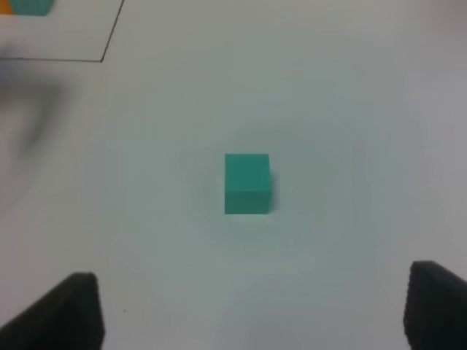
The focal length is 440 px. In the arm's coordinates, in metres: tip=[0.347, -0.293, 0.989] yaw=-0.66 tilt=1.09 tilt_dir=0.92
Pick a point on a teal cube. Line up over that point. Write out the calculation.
Teal cube: at (249, 186)
Where the gripper would land: below the picture
Offset right in the picture ≈ 0.014 m
Offset up in the picture ≈ 0.184 m
Picture right, in the arm's axes = (cos(yaw), sin(yaw)) = (cos(-0.66), sin(-0.66)) = (0.790, -0.613)
Picture up, in the arm's axes = (-sin(yaw), cos(yaw)) = (0.613, 0.790)
Move = offset right * picture right + offset up * picture up = 0.014 * (0.790, -0.613) + 0.184 * (0.613, 0.790) = (0.124, 0.137) m
Goal = tip + move = (0.347, -0.293) + (0.124, 0.137) = (0.471, -0.156) m
Distance to move = sqrt(0.124^2 + 0.137^2) = 0.185 m
Already lined up (within 0.02 m)? 0.185 >= 0.02, so no
